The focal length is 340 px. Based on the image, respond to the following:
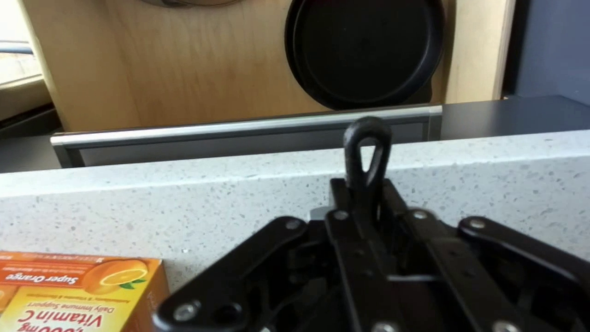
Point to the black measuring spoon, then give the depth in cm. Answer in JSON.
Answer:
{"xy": [366, 181], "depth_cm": 15.0}

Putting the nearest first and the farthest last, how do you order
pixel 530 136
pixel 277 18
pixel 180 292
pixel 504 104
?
pixel 180 292 < pixel 530 136 < pixel 504 104 < pixel 277 18

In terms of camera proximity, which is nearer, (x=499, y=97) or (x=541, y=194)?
(x=541, y=194)

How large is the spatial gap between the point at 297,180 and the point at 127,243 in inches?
5.24

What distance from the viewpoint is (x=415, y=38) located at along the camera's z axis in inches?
23.18

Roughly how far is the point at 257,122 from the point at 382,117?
10.4cm

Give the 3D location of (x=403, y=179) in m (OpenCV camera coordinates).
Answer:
(0.067, 0.008, 0.215)

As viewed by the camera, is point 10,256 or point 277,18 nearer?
point 10,256

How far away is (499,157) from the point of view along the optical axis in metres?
0.212

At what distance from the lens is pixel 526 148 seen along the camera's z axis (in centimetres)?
21.9

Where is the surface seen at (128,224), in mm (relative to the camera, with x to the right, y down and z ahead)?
(-118, 40, 236)

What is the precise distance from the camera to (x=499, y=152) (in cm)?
21.7

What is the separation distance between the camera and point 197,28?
2.013ft

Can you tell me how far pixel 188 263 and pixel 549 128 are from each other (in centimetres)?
32.1

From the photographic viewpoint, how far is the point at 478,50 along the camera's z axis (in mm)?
496

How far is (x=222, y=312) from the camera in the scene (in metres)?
0.085

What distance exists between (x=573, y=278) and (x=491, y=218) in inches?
5.63

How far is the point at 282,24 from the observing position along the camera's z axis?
603 millimetres
